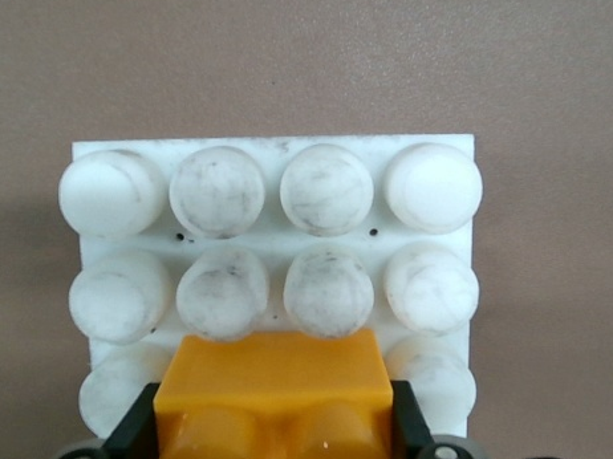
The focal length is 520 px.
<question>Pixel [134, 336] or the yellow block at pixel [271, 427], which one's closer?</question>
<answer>The yellow block at pixel [271, 427].</answer>
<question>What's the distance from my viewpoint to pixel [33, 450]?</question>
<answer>191 mm.</answer>
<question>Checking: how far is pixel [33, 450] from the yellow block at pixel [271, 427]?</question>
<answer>110 mm.</answer>
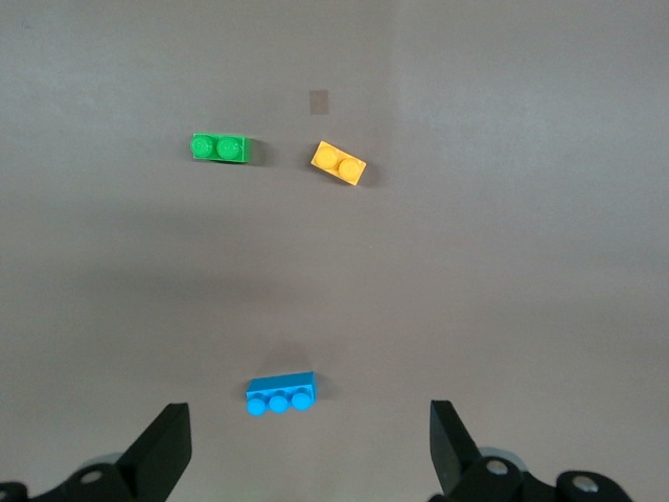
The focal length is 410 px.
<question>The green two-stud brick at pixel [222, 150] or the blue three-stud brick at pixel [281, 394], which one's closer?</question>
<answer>The green two-stud brick.</answer>
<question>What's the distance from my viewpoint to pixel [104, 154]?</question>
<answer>536 mm.</answer>
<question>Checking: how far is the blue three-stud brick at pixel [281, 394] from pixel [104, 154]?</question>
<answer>406 mm.</answer>
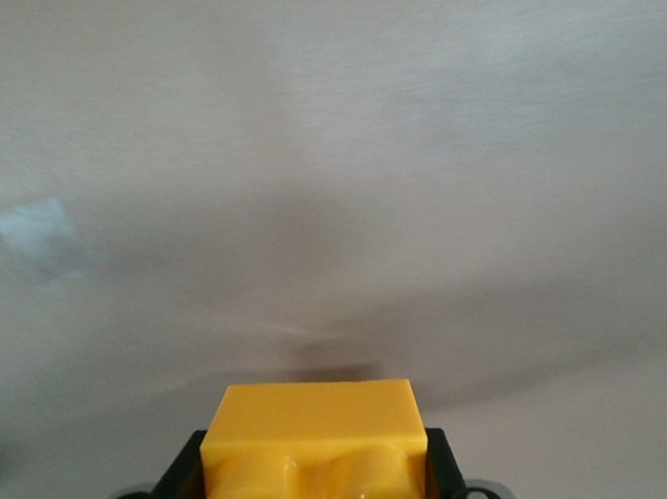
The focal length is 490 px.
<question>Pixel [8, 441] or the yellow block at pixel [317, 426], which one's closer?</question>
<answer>The yellow block at pixel [317, 426].</answer>
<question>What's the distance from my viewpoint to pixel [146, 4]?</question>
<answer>171 mm.</answer>
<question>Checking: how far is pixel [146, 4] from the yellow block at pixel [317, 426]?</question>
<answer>150 mm.</answer>
